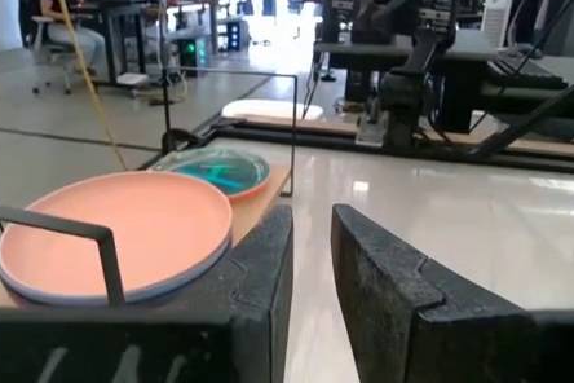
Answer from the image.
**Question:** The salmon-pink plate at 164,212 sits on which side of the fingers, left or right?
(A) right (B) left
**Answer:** B

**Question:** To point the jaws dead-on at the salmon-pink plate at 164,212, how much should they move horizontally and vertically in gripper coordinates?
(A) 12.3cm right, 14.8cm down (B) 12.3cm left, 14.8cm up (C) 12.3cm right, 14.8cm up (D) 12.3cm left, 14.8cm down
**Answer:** D

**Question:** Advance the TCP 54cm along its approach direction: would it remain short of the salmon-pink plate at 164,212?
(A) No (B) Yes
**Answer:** A

